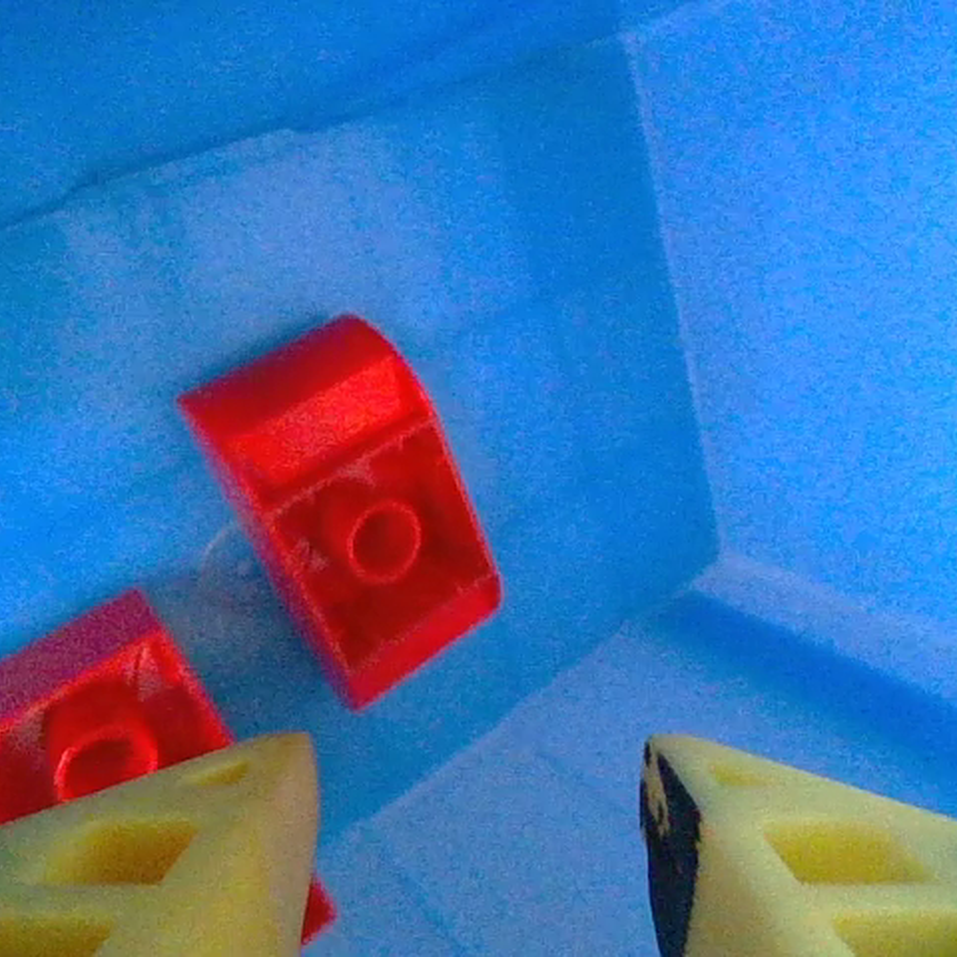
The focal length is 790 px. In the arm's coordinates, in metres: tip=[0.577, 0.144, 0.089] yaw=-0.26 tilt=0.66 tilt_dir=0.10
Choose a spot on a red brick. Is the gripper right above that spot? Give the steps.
Red brick: at (347, 509)
Spot straight below the gripper: (331, 656)
Offset right in the image ≈ 0.004 m
Offset up in the image ≈ 0.024 m
Image right, in the arm's axes = (cos(yaw), sin(yaw)) = (cos(-0.26), sin(-0.26)) = (0.966, -0.257)
Image up, in the arm's axes = (-sin(yaw), cos(yaw)) = (0.257, 0.966)
Move = offset right × image right + offset up × image up = 0.004 × (0.966, -0.257) + 0.024 × (0.257, 0.966) = (0.010, 0.022) m
New position = tip + move = (0.577, 0.144) + (0.010, 0.022) = (0.587, 0.166) m
Distance to move = √(0.010² + 0.022²) = 0.024 m
Lined up (within 0.02 m)? 0.024 ≥ 0.02, so no
